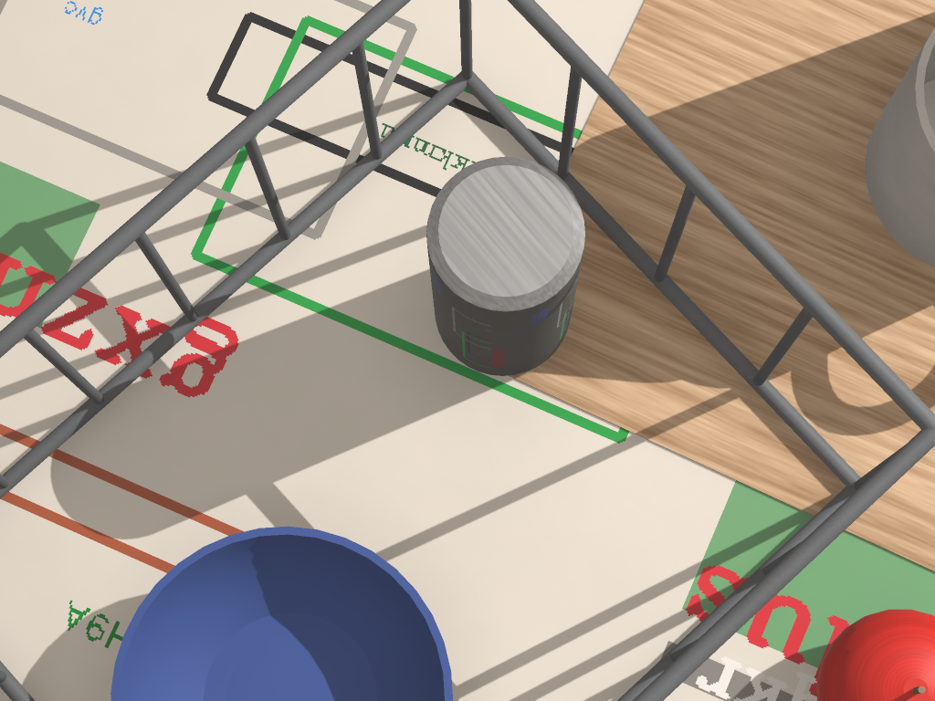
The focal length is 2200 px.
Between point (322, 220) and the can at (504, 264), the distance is 16.0 cm.
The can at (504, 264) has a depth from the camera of 72.9 cm.
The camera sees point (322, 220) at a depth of 87.1 cm.
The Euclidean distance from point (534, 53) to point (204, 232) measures 15.0 cm.
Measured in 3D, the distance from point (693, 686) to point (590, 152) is 21.3 cm.
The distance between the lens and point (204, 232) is 87.0 cm.
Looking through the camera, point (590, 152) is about 87.4 cm away.
